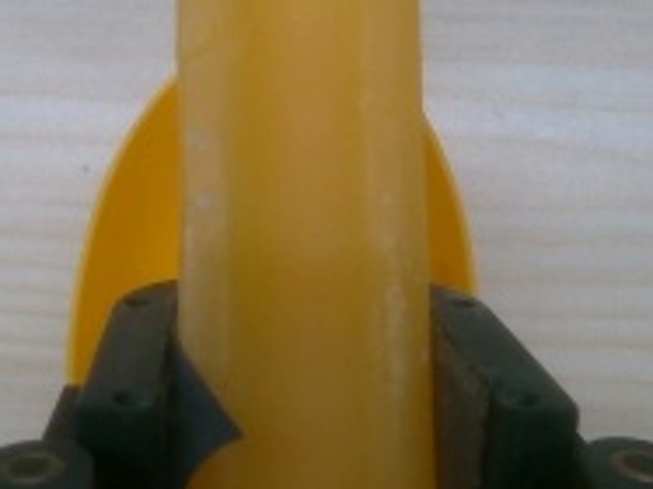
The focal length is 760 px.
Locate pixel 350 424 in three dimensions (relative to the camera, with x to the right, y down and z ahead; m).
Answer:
(0.002, 0.020, 0.084)

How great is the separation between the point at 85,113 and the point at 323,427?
142mm

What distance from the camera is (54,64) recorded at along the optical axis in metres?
0.197

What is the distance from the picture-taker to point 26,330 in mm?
195

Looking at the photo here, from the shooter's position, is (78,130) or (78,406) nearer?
(78,406)

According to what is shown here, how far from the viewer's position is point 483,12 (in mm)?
201

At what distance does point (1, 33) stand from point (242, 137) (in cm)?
14.3

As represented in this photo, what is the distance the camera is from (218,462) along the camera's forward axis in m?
0.082

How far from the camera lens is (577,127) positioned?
0.200m

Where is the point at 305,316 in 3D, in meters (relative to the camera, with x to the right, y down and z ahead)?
(-0.003, 0.008, 0.084)

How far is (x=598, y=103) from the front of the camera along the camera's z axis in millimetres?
200

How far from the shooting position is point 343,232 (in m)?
0.086

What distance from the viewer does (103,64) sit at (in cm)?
19.8

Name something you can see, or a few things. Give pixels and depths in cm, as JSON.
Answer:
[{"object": "pale yellow wax-like rod", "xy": [302, 221], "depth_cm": 8.6}, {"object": "round orange-yellow holder", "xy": [109, 263], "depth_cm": 15.1}]

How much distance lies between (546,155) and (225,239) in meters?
0.133

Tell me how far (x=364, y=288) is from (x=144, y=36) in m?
0.137

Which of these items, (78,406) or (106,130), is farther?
(106,130)
